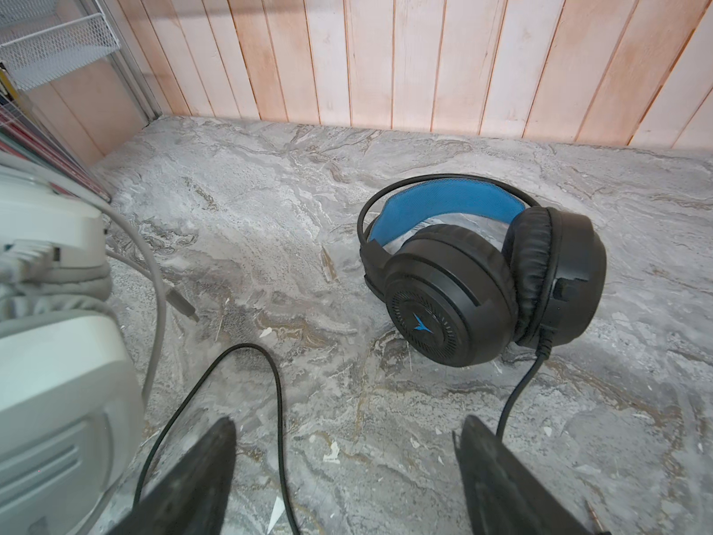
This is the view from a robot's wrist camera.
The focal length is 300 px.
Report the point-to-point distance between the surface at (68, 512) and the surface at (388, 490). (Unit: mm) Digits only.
172
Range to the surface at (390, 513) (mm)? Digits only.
199
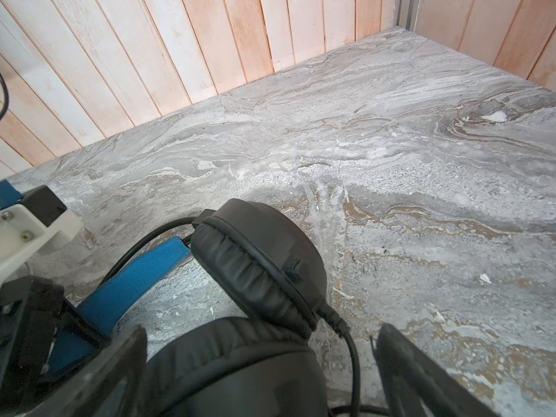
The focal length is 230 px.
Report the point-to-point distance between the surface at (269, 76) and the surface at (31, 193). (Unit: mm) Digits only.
430
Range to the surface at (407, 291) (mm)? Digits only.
189
